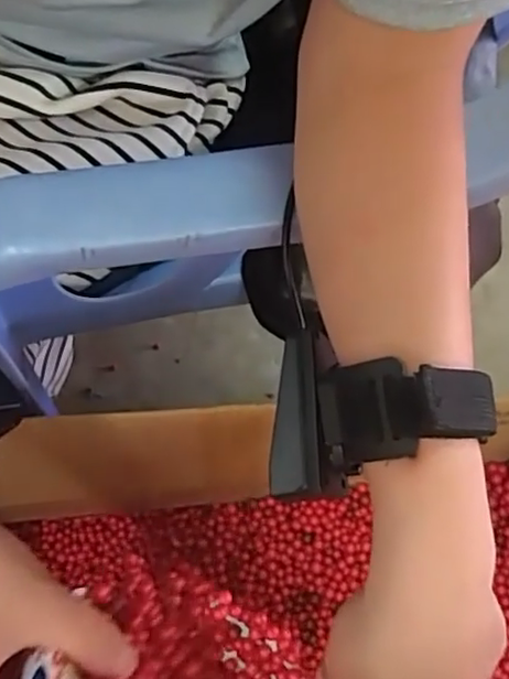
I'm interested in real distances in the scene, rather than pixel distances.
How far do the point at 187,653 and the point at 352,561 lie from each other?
7.95 inches

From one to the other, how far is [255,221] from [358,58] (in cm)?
7.9

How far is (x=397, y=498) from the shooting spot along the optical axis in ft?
0.739

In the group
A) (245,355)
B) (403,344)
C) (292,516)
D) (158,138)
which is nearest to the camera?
(403,344)

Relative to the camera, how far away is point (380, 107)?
246mm

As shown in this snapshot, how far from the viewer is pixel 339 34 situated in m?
0.249

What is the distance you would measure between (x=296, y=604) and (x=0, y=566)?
28.1cm

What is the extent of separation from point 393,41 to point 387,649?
8.37 inches

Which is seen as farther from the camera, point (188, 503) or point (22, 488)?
point (188, 503)

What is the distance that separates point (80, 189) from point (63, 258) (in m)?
0.032

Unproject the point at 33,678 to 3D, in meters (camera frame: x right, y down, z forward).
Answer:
(-0.088, 0.135, 0.266)

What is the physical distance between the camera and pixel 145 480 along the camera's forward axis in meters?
0.479

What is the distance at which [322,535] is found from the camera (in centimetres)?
50.5

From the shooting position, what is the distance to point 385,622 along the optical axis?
0.224 meters

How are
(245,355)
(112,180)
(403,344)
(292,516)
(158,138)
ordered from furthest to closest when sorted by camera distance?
1. (245,355)
2. (292,516)
3. (158,138)
4. (112,180)
5. (403,344)

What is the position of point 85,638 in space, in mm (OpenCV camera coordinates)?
(-68, 120, 268)

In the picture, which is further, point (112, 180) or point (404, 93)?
point (112, 180)

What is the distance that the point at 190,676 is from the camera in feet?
1.025

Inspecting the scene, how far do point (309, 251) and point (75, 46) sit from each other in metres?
0.186

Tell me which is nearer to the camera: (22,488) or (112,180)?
(112,180)

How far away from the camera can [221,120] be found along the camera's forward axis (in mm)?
441

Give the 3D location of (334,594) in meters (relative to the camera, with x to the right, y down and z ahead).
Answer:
(0.058, 0.187, 0.490)

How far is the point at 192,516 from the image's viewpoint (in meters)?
0.533
